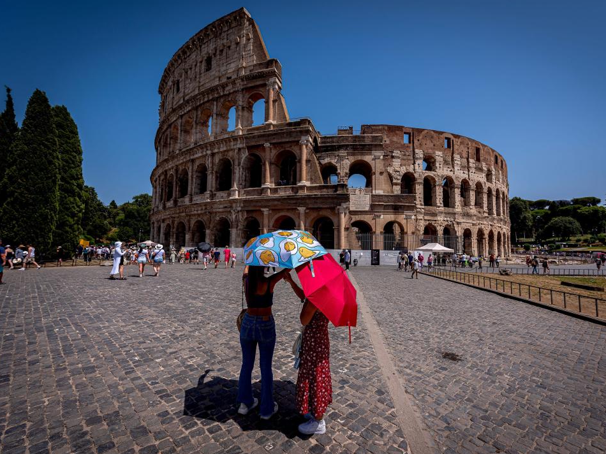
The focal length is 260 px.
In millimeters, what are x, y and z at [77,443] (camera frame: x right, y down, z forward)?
(-2144, 2056, 2490)

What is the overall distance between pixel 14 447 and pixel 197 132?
29.6 meters

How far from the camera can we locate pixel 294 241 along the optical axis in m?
2.58

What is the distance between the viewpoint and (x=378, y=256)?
22746 millimetres

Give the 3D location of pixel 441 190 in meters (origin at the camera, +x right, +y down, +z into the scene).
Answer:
(15.83, -4.24, 30.18)

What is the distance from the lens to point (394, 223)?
25859 millimetres

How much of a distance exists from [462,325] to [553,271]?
81.6 feet

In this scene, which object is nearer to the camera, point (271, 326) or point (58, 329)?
point (271, 326)

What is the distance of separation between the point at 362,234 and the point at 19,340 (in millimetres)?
21156

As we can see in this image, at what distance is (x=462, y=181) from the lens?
1269 inches

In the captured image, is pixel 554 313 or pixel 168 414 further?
pixel 554 313

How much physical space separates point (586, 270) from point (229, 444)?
3408 cm

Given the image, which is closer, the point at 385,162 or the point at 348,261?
the point at 348,261

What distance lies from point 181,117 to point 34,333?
3029cm

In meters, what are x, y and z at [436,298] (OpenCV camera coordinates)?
(4.87, 2.62, 9.66)

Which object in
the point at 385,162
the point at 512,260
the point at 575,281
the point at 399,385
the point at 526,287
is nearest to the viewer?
the point at 399,385

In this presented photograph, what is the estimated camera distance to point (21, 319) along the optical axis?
5958mm

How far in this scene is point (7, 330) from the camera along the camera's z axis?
528cm

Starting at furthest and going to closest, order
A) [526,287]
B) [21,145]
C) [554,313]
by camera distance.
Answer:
[21,145], [526,287], [554,313]

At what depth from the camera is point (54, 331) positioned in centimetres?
530

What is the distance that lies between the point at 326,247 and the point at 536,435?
21.0 metres

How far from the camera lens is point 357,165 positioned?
27.6 meters

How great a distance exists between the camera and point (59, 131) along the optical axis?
23.5 meters
